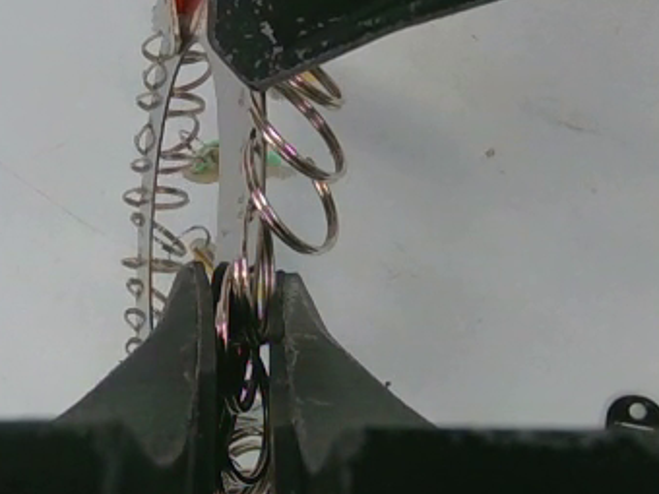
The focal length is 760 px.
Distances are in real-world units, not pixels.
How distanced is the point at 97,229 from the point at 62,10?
0.499ft

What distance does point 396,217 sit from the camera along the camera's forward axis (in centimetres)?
36.4

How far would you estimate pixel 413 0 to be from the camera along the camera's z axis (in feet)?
0.316

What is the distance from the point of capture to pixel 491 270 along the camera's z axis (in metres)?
0.342

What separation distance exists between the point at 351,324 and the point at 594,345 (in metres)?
0.106

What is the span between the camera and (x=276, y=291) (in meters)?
0.127

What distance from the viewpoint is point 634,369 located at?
314mm

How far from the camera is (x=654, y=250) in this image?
316 millimetres

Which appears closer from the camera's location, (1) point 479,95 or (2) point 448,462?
(2) point 448,462

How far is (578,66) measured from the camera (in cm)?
33.7

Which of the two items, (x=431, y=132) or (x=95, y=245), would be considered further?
(x=95, y=245)

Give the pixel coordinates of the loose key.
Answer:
(634, 413)

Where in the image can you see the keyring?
(165, 142)

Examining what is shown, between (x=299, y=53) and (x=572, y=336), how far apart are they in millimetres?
250

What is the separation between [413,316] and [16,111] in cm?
29.6

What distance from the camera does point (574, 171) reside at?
1.089 ft

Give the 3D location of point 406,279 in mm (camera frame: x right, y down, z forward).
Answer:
(35, 15, 357)

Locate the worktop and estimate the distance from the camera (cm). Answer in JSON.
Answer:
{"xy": [638, 210], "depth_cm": 32.0}

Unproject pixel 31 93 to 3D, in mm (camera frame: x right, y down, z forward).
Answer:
(-194, -99, 471)

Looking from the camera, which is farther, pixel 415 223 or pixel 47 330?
pixel 47 330
